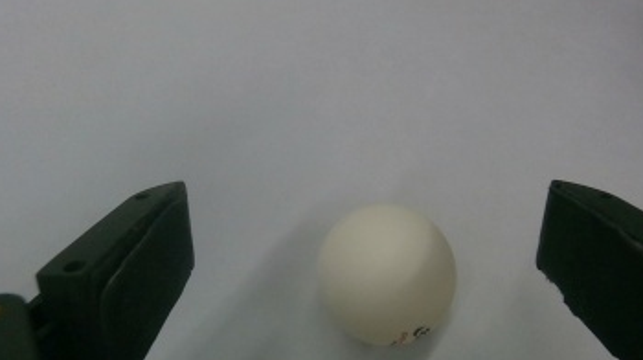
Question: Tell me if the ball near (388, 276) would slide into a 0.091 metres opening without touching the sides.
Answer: Yep.

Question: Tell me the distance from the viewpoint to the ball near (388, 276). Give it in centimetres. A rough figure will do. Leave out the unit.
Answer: 10

